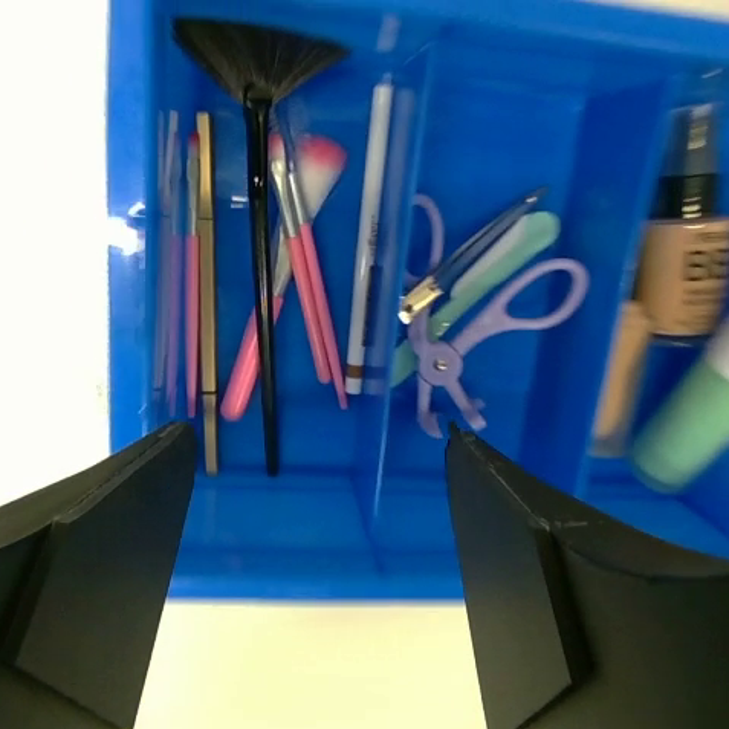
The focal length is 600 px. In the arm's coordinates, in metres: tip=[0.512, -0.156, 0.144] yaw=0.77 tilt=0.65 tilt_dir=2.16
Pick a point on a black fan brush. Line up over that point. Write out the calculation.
Black fan brush: at (260, 61)
Spot straight below the gripper: (289, 340)
Gap right in the image ≈ -0.012 m
Gap up in the image ≈ 0.106 m
Image right, in the arm's axes = (cos(yaw), sin(yaw)) = (cos(0.77), sin(0.77)) = (0.718, 0.696)
Image up, in the arm's axes = (-sin(yaw), cos(yaw)) = (-0.696, 0.718)
Move = gap right * image right + gap up * image up = -0.012 * (0.718, 0.696) + 0.106 * (-0.696, 0.718) = (-0.082, 0.068) m
Target = tip + move = (0.512, -0.156) + (-0.082, 0.068) = (0.430, -0.088) m
Distance to move = sqrt((-0.082)^2 + 0.068^2) = 0.107 m
Lined up before moving (within 0.02 m)? 0.107 >= 0.02, so no
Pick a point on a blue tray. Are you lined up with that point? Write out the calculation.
Blue tray: at (521, 95)
Spot straight below the gripper: (289, 340)
Gap right in the image ≈ 0.098 m
Gap up in the image ≈ 0.105 m
Image right, in the arm's axes = (cos(yaw), sin(yaw)) = (cos(0.77), sin(0.77)) = (0.718, 0.696)
Image up, in the arm's axes = (-sin(yaw), cos(yaw)) = (-0.696, 0.718)
Move = gap right * image right + gap up * image up = 0.098 * (0.718, 0.696) + 0.105 * (-0.696, 0.718) = (-0.003, 0.144) m
Target = tip + move = (0.512, -0.156) + (-0.003, 0.144) = (0.509, -0.012) m
Distance to move = sqrt((-0.003)^2 + 0.144^2) = 0.144 m
Lined up (within 0.02 m)? 0.144 >= 0.02, so no
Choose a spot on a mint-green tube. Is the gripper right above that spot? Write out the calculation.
Mint-green tube: at (543, 228)
Spot straight below the gripper: (289, 340)
Gap right in the image ≈ 0.108 m
Gap up in the image ≈ 0.051 m
Image right, in the arm's axes = (cos(yaw), sin(yaw)) = (cos(0.77), sin(0.77)) = (0.718, 0.696)
Image up, in the arm's axes = (-sin(yaw), cos(yaw)) = (-0.696, 0.718)
Move = gap right * image right + gap up * image up = 0.108 * (0.718, 0.696) + 0.051 * (-0.696, 0.718) = (0.042, 0.112) m
Target = tip + move = (0.512, -0.156) + (0.042, 0.112) = (0.554, -0.044) m
Distance to move = sqrt(0.042^2 + 0.112^2) = 0.120 m
Lined up (within 0.02 m)? 0.120 >= 0.02, so no
